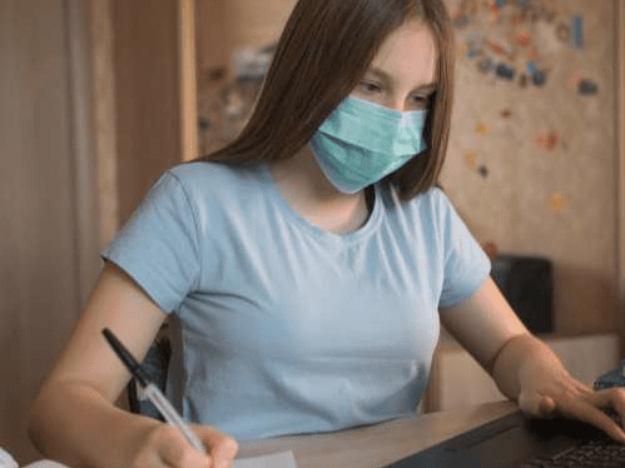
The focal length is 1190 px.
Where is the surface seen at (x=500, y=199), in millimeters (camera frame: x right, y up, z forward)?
(595, 109, 3772)

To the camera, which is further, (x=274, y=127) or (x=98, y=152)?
(x=98, y=152)

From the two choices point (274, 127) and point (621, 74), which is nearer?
point (274, 127)

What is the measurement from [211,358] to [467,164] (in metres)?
2.25

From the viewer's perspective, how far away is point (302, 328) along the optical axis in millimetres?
1547

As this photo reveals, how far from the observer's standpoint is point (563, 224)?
3864mm

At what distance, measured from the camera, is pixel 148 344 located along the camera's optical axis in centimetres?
147

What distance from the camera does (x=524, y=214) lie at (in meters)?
3.81

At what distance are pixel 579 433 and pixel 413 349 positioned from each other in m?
0.34

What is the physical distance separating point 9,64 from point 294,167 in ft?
7.67

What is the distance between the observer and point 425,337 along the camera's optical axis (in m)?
1.65

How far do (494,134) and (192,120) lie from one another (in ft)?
3.17

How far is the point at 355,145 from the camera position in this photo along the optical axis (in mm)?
1532

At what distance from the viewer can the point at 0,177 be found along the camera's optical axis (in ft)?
12.3

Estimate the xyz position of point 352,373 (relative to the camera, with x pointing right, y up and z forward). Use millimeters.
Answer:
(54, -187, 1596)

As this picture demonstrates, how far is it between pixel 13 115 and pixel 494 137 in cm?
152

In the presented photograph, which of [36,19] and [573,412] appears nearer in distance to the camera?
[573,412]

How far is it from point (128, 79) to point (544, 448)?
2.74 m

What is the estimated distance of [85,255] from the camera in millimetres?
3901

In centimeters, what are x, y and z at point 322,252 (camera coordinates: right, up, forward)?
(1, -2, 159)

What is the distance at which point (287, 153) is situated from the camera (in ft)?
5.07
